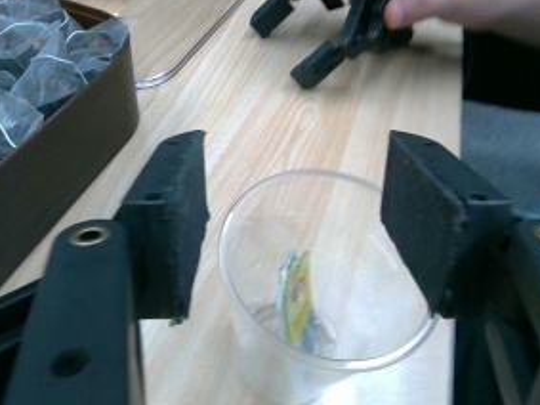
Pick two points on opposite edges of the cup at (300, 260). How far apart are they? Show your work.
True size ≈ 7.0 cm
Edge pixels: (267, 180), (349, 376)
Apparent size = √((349 - 267)² + (376 - 180)²) = 212 px
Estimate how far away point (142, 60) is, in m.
0.34
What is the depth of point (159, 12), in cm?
39.4
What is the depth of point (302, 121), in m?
0.32
